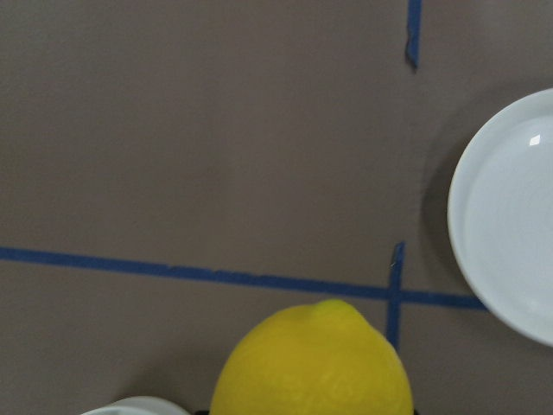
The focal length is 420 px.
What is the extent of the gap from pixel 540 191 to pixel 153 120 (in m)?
0.311

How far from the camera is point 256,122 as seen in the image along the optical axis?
1.120 ft

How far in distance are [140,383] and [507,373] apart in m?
0.291

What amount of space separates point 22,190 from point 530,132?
410 mm

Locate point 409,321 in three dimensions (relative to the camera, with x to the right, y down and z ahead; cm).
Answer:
(7.4, 8.9, 33.1)

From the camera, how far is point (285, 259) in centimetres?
33.7

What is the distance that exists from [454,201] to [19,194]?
0.350 metres

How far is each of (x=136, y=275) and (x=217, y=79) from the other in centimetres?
17.2

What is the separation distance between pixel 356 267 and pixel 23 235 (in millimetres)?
273

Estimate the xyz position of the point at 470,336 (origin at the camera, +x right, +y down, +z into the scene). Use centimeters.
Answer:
(12.2, 10.1, 33.0)

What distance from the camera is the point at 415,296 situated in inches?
13.05

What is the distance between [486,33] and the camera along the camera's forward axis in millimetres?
340

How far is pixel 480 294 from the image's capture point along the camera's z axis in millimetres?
315

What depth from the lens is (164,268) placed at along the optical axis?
1.112 ft

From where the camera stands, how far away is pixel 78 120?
0.346m

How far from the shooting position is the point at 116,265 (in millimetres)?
341

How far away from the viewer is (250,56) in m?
0.344

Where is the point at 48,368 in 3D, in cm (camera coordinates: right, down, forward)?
(-21.6, 13.1, 34.1)
